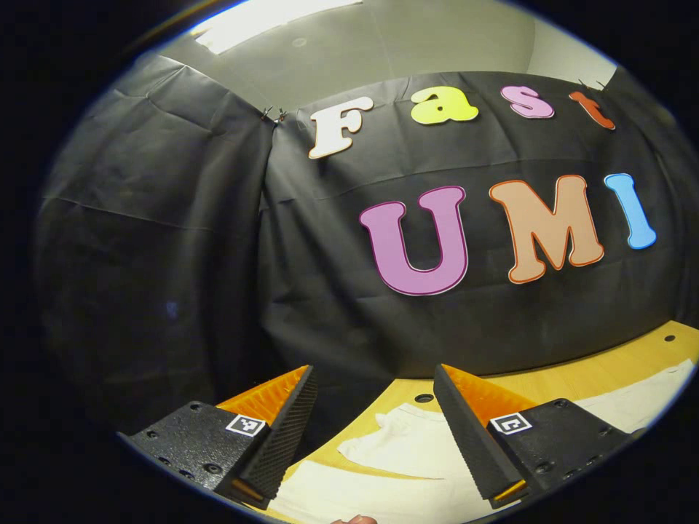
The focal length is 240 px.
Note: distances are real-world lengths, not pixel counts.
Kindly provide the distance between point (263, 141) and point (285, 318). Around 79.8 centimeters.
Which would the camera see as farther away: point (242, 219) or point (506, 295)? Point (242, 219).
Depth ordering question: point (521, 197) in front of point (285, 318) relative to the camera? Yes.
Which has the lower depth value, point (515, 311) or point (263, 141)? Point (515, 311).
